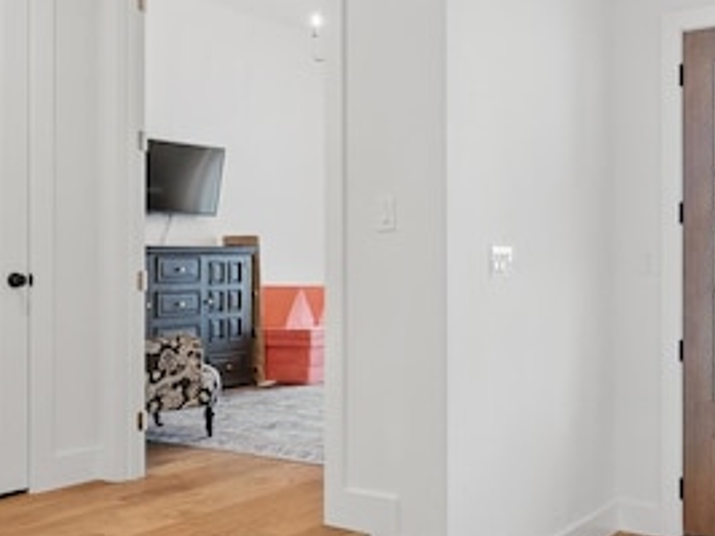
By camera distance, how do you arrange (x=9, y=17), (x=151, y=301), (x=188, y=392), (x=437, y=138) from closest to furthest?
(x=437, y=138), (x=9, y=17), (x=188, y=392), (x=151, y=301)

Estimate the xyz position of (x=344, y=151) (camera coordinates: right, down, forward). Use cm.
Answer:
(-4, -41, 327)

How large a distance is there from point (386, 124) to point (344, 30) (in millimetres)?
396

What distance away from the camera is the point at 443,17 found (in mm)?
3016

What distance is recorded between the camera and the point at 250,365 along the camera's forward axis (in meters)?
7.44

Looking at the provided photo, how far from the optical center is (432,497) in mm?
3033

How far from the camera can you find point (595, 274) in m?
3.99

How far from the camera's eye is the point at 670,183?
393 cm

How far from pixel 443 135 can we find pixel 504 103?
1.49 feet

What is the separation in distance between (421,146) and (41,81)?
1.88m

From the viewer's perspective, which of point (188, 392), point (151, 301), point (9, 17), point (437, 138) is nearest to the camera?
point (437, 138)

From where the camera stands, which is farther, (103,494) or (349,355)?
(103,494)

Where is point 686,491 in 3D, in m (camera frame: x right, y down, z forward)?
(1.49, 1.01, 3.92)

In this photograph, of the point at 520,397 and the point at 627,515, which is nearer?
the point at 520,397

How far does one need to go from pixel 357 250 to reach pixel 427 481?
836 mm

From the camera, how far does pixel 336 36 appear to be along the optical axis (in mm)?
3293

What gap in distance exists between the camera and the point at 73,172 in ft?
13.8

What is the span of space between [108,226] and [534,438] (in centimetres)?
212

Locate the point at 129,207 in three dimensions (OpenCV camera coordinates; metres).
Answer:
(-0.99, -0.27, 4.25)

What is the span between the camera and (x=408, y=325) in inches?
122

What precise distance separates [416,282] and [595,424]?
140 centimetres

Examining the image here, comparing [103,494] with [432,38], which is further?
[103,494]

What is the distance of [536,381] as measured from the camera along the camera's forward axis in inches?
139
